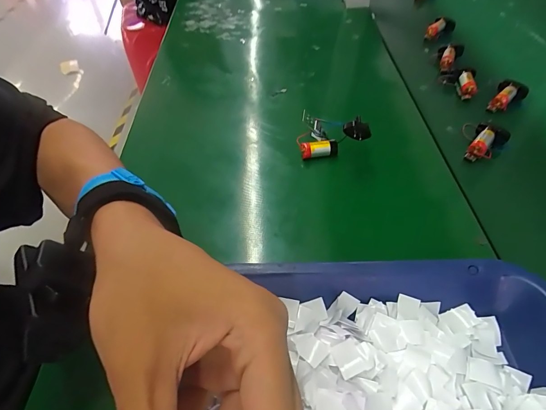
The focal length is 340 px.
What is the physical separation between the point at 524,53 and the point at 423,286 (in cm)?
47.5

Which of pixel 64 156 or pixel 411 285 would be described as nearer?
pixel 411 285

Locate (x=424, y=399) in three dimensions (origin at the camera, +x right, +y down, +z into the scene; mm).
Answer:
(87, 111, 186)

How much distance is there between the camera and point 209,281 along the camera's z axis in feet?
0.448

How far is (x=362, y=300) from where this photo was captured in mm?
229

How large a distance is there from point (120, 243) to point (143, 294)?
29mm

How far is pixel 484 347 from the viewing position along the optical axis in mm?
217

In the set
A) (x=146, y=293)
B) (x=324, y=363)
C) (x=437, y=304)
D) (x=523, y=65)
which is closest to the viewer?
(x=146, y=293)

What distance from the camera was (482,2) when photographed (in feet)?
2.172

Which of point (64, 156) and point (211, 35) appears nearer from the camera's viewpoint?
point (64, 156)

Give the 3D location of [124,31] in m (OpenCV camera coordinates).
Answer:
(-0.539, -0.631, 1.266)

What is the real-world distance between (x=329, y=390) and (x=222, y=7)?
0.634m

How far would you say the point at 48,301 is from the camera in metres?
0.173

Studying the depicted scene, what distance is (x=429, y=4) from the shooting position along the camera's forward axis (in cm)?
61.8

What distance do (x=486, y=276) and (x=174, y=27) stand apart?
1.972 feet

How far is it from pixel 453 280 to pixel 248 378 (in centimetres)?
17.4

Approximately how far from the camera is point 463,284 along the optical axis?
0.226 meters

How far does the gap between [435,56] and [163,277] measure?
1.647 ft

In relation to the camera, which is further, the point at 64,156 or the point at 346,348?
the point at 64,156

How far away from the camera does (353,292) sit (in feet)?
0.750

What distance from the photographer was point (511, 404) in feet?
0.616

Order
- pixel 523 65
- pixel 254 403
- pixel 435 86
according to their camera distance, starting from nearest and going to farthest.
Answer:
pixel 254 403
pixel 435 86
pixel 523 65

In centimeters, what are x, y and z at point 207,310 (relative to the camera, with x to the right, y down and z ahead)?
(-2.5, 4.0, 12.9)
